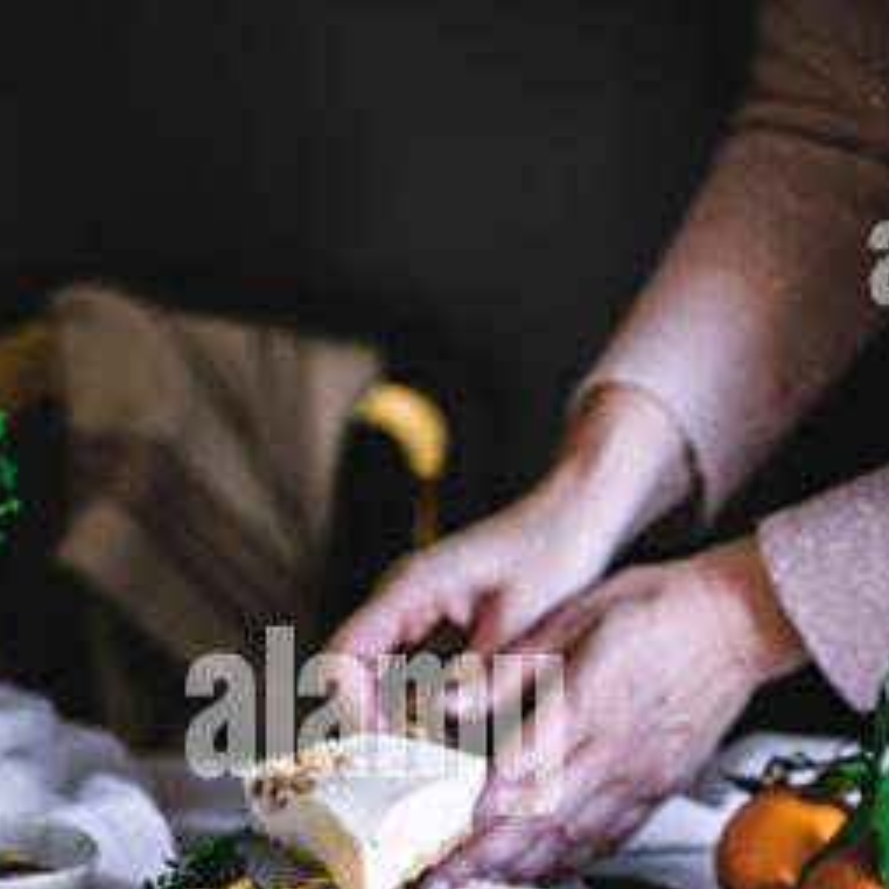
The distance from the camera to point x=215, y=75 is 254.9 centimeters.
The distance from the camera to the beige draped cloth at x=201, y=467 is 241.5 centimeters.
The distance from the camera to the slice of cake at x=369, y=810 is 144.7 centimeters.
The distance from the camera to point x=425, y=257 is 257.1 centimeters.
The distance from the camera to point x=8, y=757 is 170.3 centimeters.
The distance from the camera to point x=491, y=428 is 250.4 centimeters.
